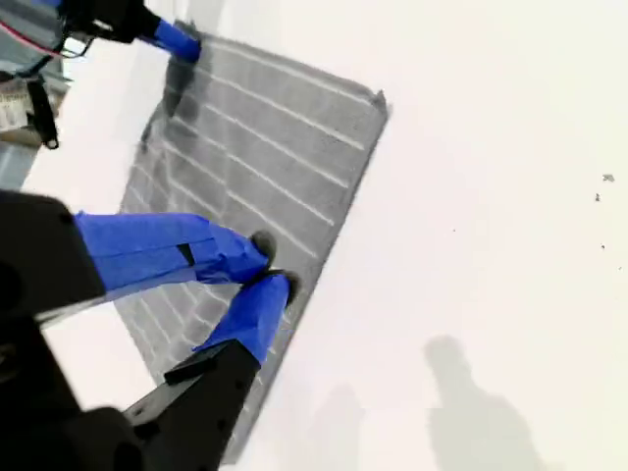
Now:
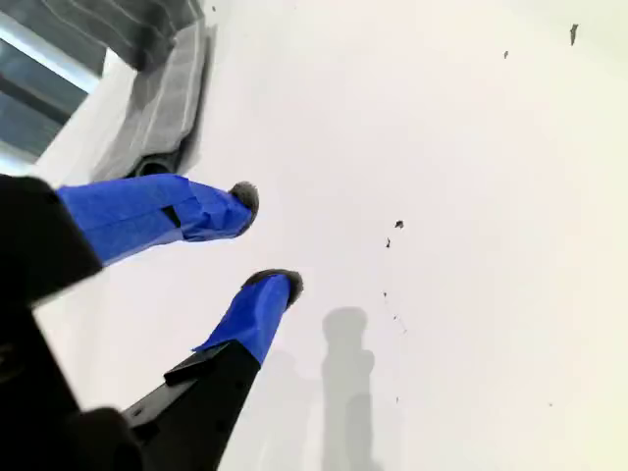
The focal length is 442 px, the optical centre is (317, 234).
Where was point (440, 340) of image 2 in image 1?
out of view
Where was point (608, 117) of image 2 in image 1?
out of view
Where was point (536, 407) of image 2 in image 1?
out of view
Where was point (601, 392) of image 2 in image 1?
out of view
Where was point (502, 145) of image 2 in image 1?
out of view
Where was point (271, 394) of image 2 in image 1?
[476, 327]
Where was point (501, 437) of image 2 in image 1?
out of view
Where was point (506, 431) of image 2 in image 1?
out of view
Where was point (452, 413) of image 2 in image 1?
out of view
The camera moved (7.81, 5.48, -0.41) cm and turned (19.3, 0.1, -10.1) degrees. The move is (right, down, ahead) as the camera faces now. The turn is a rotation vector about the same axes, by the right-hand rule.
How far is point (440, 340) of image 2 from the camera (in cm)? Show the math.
Match in image 1: out of view, so can't triangulate
Depth ≈ 14.5 cm
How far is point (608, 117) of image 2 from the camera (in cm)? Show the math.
Match in image 1: out of view, so can't triangulate
Depth ≈ 14.2 cm
